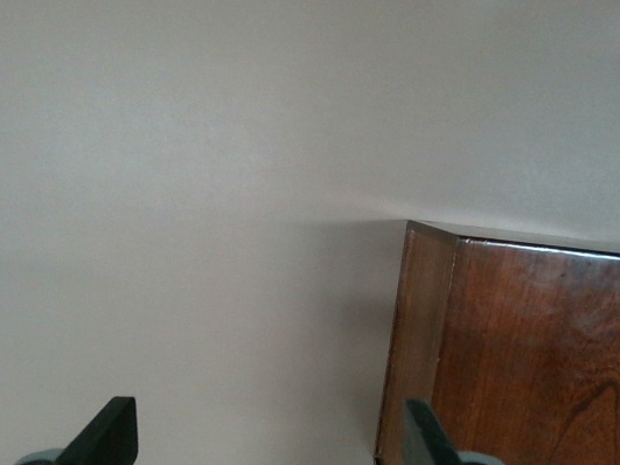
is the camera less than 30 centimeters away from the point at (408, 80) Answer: no
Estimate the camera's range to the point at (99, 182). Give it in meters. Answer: It's roughly 0.602 meters from the lens.
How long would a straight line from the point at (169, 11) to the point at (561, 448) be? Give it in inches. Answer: ~25.8 inches
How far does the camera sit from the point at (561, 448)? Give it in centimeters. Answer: Estimated at 41.2 centimeters.
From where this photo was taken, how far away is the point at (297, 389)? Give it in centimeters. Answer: Approximately 62.7 centimeters.
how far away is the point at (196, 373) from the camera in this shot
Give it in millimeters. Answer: 625 millimeters, roughly.
